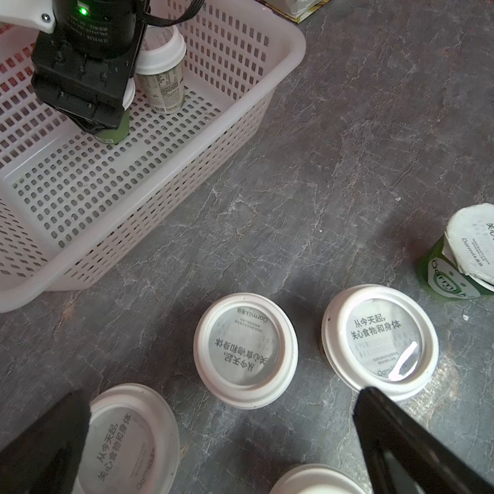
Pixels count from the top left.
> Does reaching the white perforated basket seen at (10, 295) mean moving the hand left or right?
left
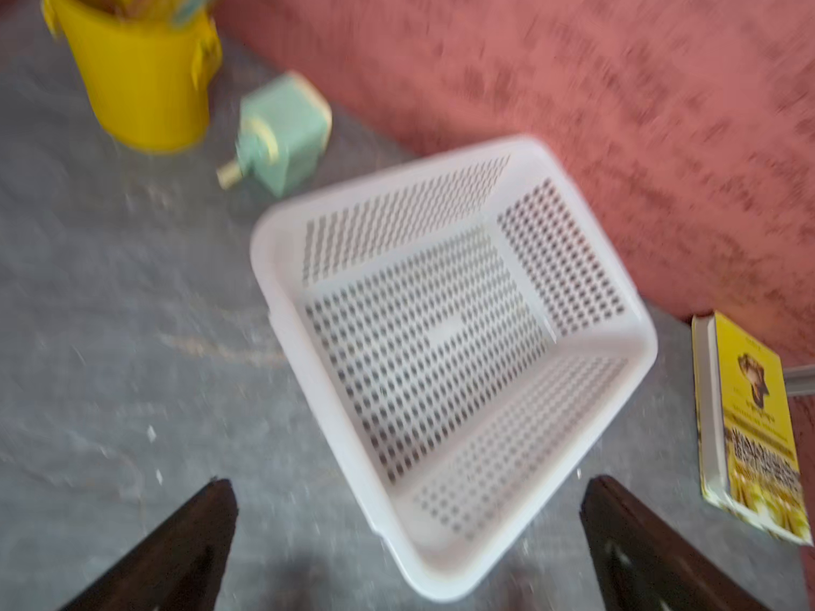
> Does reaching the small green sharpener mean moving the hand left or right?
left
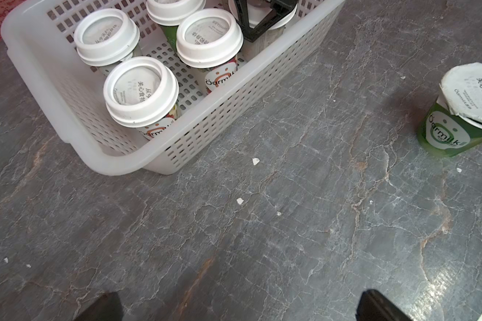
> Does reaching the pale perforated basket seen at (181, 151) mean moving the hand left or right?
left
